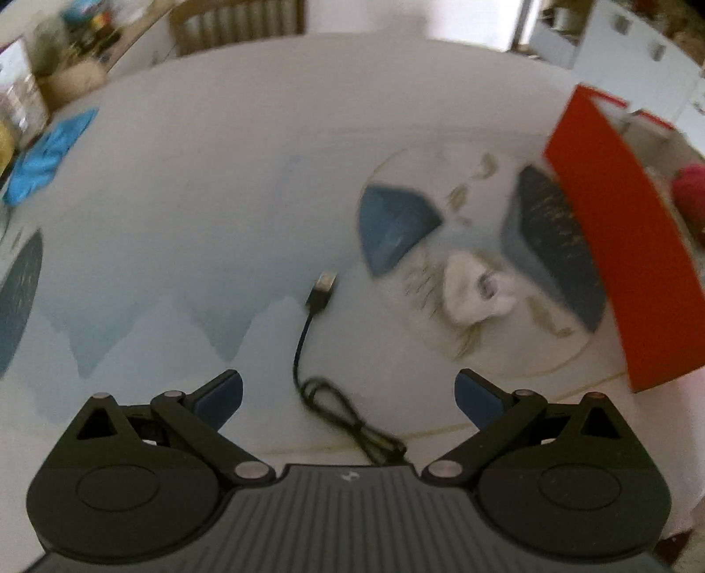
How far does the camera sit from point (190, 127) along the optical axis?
31.9cm

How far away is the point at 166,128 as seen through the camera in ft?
1.055

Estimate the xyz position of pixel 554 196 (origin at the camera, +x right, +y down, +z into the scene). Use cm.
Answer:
(21.3, -10.2, 28.5)

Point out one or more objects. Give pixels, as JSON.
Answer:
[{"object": "black USB cable", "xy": [319, 299]}, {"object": "blue cloth", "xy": [48, 154]}]

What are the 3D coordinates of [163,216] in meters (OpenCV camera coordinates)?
(-0.172, -0.072, 0.262)

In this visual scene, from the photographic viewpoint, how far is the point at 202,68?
0.390m

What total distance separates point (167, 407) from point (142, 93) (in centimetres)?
53.0

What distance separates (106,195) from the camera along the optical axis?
0.907 ft

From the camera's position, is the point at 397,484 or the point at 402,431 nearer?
the point at 397,484

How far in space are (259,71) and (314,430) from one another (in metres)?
0.450

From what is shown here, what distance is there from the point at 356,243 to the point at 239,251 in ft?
0.300

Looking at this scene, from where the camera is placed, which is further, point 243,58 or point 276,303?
point 243,58

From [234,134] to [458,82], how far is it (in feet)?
1.013

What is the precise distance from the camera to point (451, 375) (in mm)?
209

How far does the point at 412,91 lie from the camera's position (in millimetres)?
351

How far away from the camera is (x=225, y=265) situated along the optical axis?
0.241 m

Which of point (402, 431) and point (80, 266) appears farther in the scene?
point (80, 266)

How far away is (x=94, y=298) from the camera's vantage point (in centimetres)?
22.6
